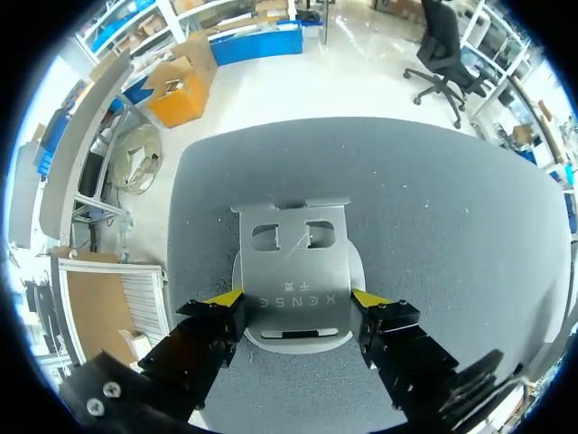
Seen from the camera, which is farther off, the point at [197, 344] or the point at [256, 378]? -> Probably the point at [256, 378].
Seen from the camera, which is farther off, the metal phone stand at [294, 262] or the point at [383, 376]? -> Probably the metal phone stand at [294, 262].
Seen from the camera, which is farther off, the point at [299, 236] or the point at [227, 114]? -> Probably the point at [227, 114].
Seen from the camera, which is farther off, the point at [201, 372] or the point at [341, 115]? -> Probably the point at [341, 115].
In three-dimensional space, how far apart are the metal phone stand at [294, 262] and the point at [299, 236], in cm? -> Approximately 1.4 centimetres.
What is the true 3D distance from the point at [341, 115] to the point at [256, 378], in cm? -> Just about 124.3 centimetres.
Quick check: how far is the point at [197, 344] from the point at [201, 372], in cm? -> ~1.5 centimetres
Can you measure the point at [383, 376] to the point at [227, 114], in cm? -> My estimate is 138.6 centimetres.
